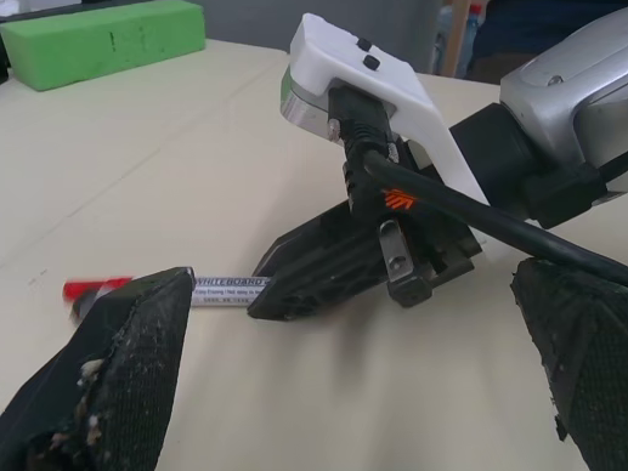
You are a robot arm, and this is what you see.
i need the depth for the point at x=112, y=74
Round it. 49 centimeters
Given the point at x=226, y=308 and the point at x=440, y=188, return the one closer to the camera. the point at x=440, y=188
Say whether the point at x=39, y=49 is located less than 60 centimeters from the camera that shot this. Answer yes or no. yes
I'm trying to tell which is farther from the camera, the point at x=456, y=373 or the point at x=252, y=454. the point at x=456, y=373
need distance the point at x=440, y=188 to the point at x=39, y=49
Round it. 45 centimeters
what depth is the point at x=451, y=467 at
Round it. 17 centimeters
